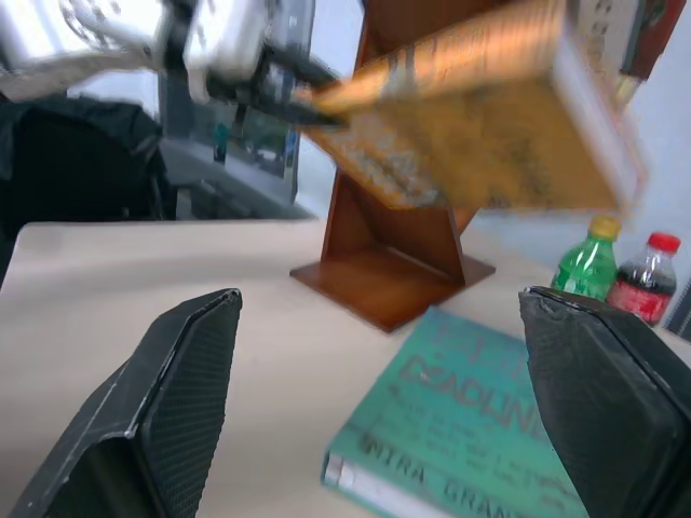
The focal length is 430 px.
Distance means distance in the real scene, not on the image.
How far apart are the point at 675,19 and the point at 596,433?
1.412 feet

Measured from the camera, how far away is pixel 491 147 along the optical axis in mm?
268

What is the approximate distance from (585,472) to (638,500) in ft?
0.039

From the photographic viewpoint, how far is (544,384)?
89 millimetres

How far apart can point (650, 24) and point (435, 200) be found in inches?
8.82

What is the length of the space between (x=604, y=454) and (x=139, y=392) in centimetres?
7.3

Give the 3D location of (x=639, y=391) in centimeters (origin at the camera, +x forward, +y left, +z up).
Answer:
(6.1, -4.3, -1.9)

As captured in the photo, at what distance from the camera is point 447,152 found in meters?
0.297

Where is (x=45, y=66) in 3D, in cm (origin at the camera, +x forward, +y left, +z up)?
(30.3, 21.1, 13.7)

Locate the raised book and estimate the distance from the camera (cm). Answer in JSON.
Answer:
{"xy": [486, 119], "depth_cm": 24.4}

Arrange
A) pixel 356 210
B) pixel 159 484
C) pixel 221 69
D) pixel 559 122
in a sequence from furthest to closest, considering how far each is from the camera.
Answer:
pixel 356 210 > pixel 221 69 > pixel 559 122 > pixel 159 484

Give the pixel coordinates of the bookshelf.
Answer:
(394, 276)

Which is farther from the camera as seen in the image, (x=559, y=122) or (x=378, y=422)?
(x=378, y=422)

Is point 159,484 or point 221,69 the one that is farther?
point 221,69

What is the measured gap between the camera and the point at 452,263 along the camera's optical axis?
0.580 meters

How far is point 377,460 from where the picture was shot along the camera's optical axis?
0.927ft

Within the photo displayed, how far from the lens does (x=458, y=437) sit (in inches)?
12.18

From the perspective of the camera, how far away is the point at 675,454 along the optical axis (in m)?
0.058

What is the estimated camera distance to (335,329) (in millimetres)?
476
